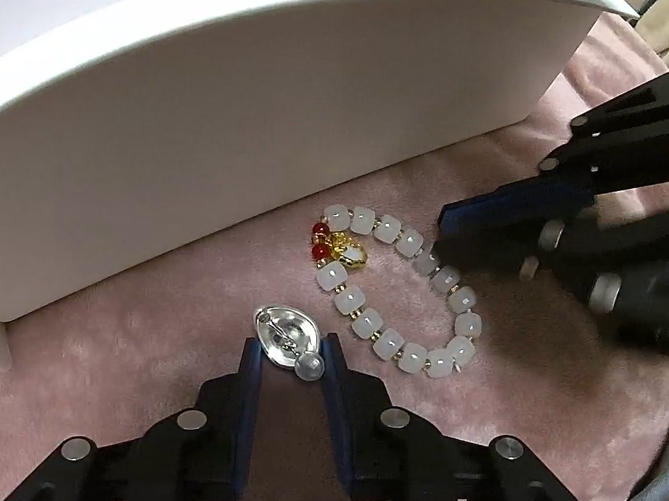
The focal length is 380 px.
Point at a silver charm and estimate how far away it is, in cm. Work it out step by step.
Pixel: (289, 336)
Edge pixels: (284, 305), (292, 369)
Span in the image = sqrt((292 - 284)^2 + (369 - 305)^2) = 64 px
Real span ≈ 2.2 cm
Depth = focal length * real span / span in the image = 380 * 2.2 / 64 = 13.1 cm
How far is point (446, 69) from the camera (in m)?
0.100
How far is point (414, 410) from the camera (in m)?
0.121
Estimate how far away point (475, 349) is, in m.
0.130
